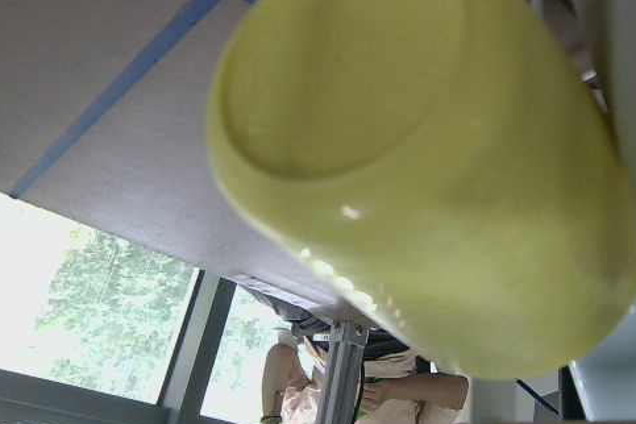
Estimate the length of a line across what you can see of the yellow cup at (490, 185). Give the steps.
Real span ≈ 9.8 cm
Edge pixels: (258, 3), (634, 298)
Span in the image = √((634 − 258)² + (298 − 3)²) = 478 px
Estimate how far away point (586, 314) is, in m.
0.119
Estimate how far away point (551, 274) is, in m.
0.107
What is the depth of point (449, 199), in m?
0.090
